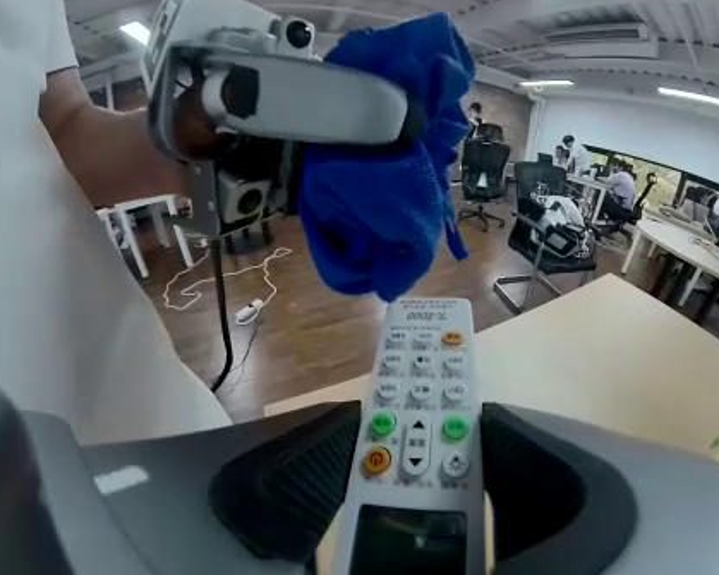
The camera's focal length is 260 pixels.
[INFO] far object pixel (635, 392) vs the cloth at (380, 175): pixel (635, 392)
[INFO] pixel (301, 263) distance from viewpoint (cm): 224
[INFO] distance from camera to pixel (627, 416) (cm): 24
